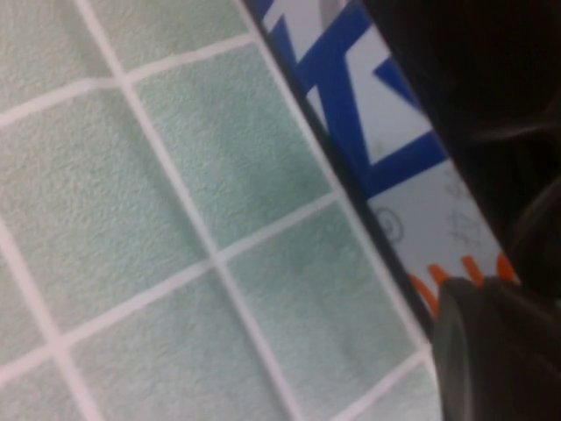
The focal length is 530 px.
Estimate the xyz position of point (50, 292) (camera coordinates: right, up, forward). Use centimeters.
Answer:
(-4.7, -1.5, 11.1)

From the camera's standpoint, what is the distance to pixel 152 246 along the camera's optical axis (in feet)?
0.397

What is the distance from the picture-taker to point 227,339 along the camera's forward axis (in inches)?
4.84

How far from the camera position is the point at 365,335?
13.7 centimetres

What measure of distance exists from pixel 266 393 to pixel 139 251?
44mm

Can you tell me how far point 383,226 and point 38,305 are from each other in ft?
0.270

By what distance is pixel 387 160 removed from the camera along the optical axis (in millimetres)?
126

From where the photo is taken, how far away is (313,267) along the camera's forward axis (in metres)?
0.136

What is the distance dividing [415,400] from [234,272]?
0.058 m

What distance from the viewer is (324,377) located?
130 mm

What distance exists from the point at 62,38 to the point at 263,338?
0.276ft

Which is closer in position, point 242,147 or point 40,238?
point 40,238

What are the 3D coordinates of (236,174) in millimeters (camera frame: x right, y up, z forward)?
(-11, 12, 133)

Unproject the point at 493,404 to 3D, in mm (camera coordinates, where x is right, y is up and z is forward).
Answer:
(20, -17, 51)

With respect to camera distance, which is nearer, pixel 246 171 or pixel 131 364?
pixel 131 364

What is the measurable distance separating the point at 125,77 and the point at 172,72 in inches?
0.45

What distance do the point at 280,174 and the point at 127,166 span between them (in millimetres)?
38

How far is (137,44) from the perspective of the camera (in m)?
0.131

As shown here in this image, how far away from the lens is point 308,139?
14.4 cm

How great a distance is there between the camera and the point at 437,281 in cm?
12.8

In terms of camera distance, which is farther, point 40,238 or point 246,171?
point 246,171
